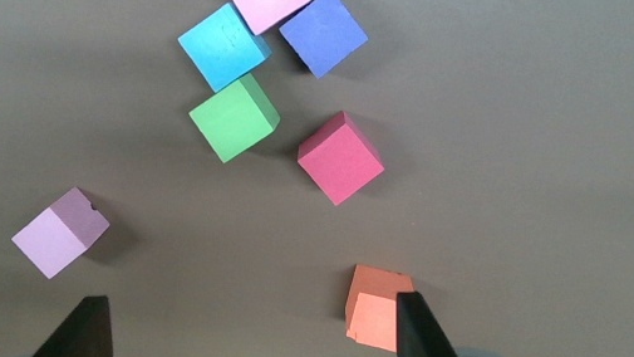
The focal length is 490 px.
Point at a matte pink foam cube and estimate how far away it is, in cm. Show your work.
Pixel: (340, 159)
Edges: (314, 180), (365, 137)
Apparent size = sqrt((365 - 314)^2 + (180 - 137)^2) = 67 px
Real size: about 6.4 cm
Depth = focal length * real size / apparent size = 490 * 6.4 / 67 = 46.8 cm
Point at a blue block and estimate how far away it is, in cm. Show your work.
Pixel: (221, 45)
Edges: (206, 19), (244, 73)
Apparent size = sqrt((244 - 206)^2 + (73 - 19)^2) = 66 px
Real size: about 6.1 cm
Depth = focal length * real size / apparent size = 490 * 6.1 / 66 = 45.3 cm
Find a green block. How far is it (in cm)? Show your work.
Pixel: (237, 117)
Edges: (218, 91), (254, 143)
Apparent size = sqrt((254 - 218)^2 + (143 - 91)^2) = 63 px
Real size: about 5.9 cm
Depth = focal length * real size / apparent size = 490 * 5.9 / 63 = 45.9 cm
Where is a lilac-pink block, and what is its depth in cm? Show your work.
Pixel: (70, 226)
Edges: (43, 211), (79, 254)
Apparent size = sqrt((79 - 43)^2 + (254 - 211)^2) = 56 px
Real size: about 5.9 cm
Depth = focal length * real size / apparent size = 490 * 5.9 / 56 = 51.6 cm
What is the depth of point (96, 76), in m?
0.523
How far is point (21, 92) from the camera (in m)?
0.533
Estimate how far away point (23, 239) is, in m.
0.509
